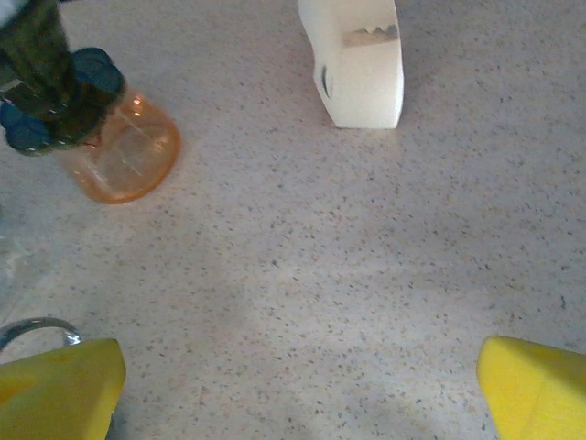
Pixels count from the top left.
(1) How far does point (79, 200) lie from the point of view of this shot? Report lengths in metres. Roughly is fine.
Solution: 0.34
(2) Say how much deeper point (201, 67) sits than point (79, 72). Report lengths in metres. Roughly is fine.
Solution: 0.13
(3) I need to know: is point (292, 70) nearer the camera than the point located at (362, 64) is?
Solution: Nope.
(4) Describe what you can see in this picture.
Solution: A pale speckled surface has a white object near the top and a translucent orange container with a dark blue-green part at the upper left. Part of a clear, shiny rim shows at the lower left. Two yellow gripper fingertips reach in from the bottom corners.
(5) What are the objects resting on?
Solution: They are on a light, flat surface that looks like a countertop.
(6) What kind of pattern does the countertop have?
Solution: Small dark and brownish speckles
